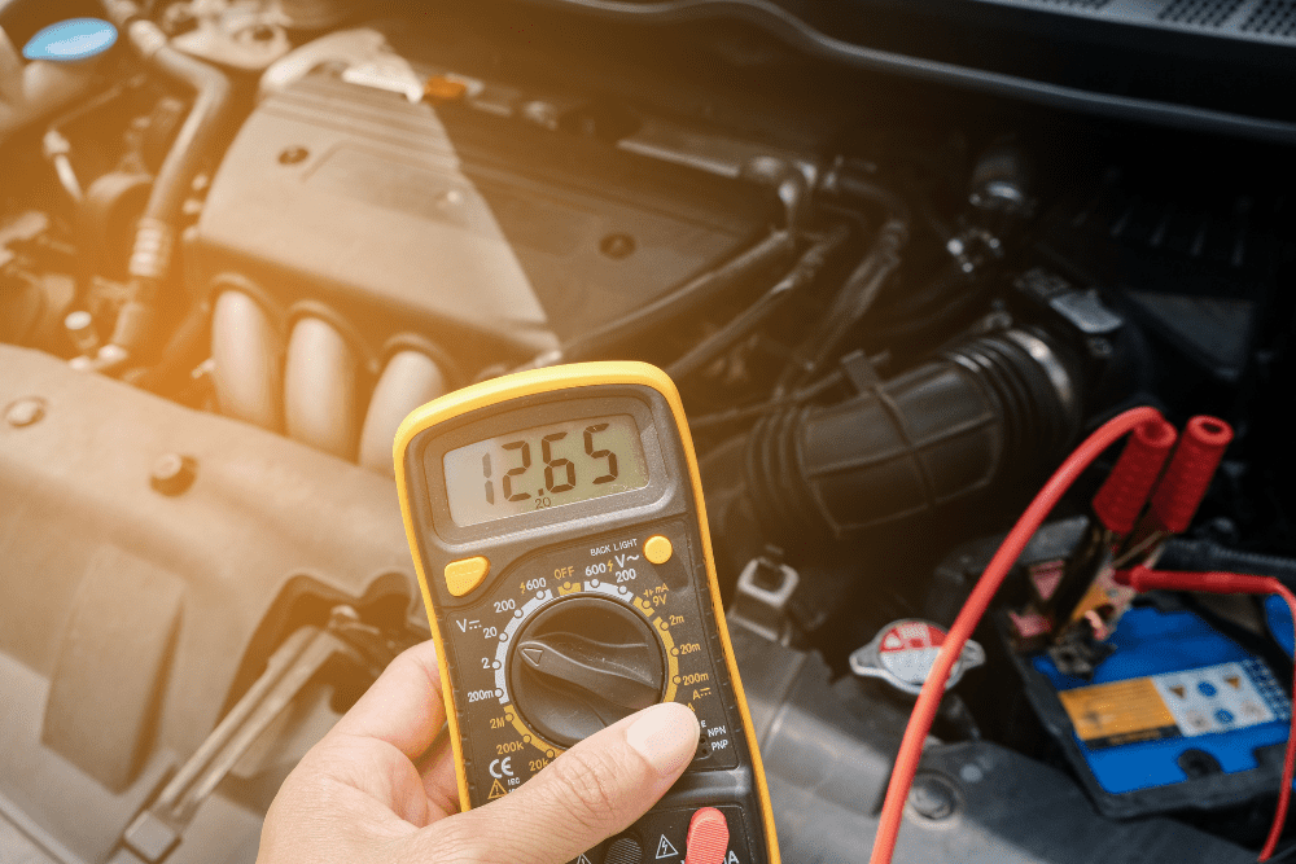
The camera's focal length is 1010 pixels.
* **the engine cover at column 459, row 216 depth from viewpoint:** 76.8 cm
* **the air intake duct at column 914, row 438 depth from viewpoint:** 61.6 cm
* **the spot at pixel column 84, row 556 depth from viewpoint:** 66.7 cm
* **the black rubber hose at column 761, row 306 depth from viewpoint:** 72.0 cm
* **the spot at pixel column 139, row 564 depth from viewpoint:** 65.3 cm
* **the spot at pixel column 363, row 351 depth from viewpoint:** 77.6 cm
